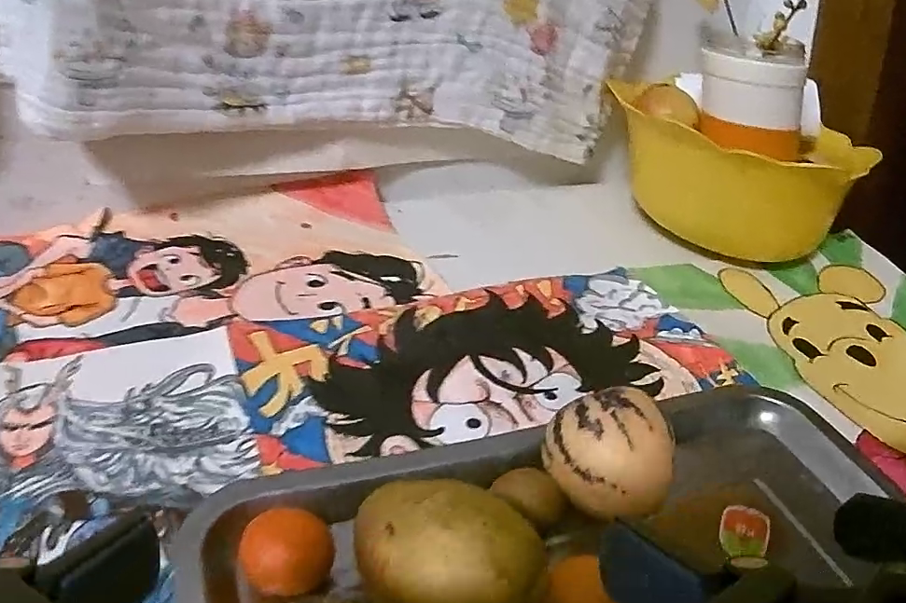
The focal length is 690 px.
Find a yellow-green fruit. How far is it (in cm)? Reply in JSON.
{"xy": [453, 563], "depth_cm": 19.5}
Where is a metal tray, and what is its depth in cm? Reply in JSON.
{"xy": [759, 449], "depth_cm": 29.8}
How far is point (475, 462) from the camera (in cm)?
28.4
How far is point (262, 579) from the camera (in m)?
0.229
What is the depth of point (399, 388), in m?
0.343
